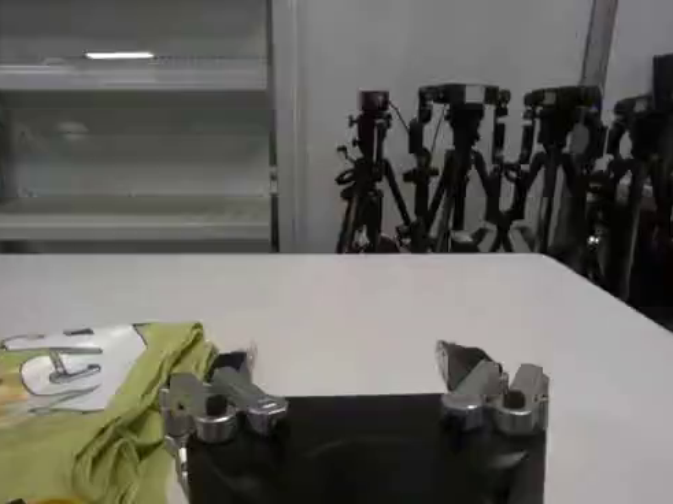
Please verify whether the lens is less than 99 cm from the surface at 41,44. no
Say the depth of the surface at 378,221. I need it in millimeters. 1179 mm
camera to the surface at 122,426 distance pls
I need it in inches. 11.4 in
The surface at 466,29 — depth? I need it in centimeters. 161.0 cm
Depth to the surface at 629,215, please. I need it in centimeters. 125.8 cm
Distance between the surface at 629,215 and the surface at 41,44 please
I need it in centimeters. 183.0 cm
